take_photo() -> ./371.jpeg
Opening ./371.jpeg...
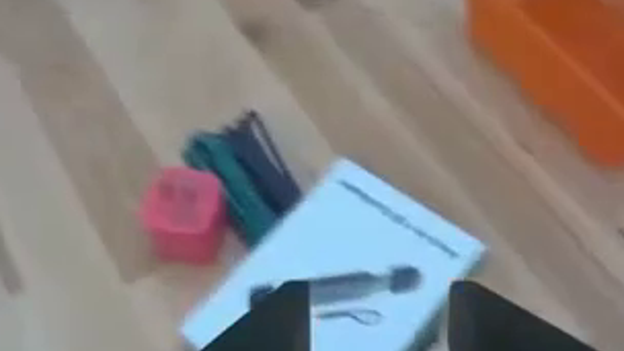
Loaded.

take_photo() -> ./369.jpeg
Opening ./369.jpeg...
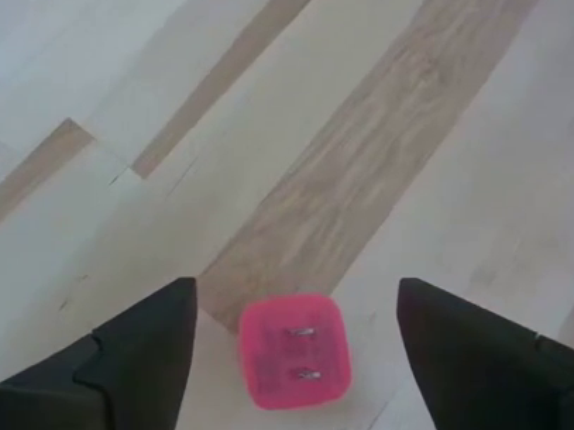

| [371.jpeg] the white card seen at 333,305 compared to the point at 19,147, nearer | The white card seen at 333,305 |
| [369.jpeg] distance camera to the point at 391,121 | 21.2 centimeters |
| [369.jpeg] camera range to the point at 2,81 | 18.8 centimeters |
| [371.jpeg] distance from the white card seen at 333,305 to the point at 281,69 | 17.4 centimeters |
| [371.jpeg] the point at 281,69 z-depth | 40.9 centimeters |
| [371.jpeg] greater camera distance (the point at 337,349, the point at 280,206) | The point at 280,206 |
